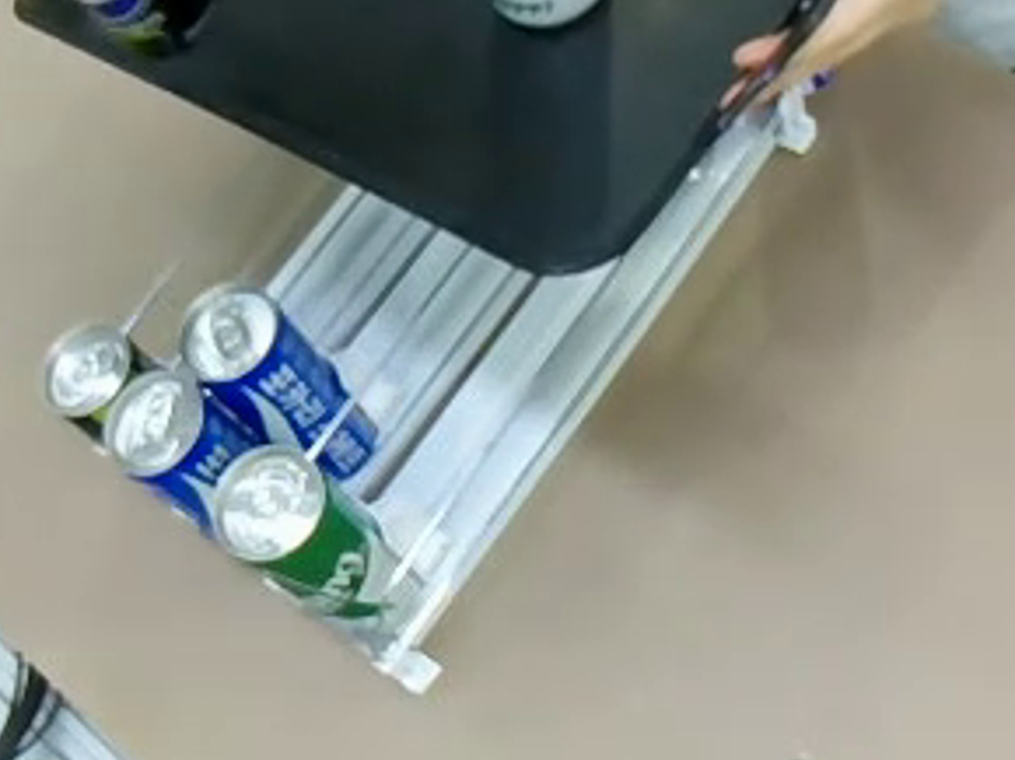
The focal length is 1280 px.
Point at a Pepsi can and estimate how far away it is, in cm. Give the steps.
Pixel: (166, 432)
Opposite edges: (147, 483), (209, 398)
Apparent size = √((209 - 147)² + (483 - 398)²) = 105 px
True size ≈ 4.7 cm
Distance from the camera = focal length · true size / apparent size = 1280 · 4.7 / 105 = 57.3 cm
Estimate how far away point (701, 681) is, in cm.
58.9
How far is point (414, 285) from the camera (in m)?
0.725
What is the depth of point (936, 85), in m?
0.683
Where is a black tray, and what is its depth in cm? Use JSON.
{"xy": [355, 40], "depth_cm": 57.1}
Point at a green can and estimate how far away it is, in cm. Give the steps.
Pixel: (285, 520)
Opposite edges: (271, 579), (345, 495)
Apparent size = √((345 - 271)² + (579 - 495)²) = 112 px
True size ≈ 4.8 cm
Distance from the camera = focal length · true size / apparent size = 1280 · 4.8 / 112 = 54.9 cm
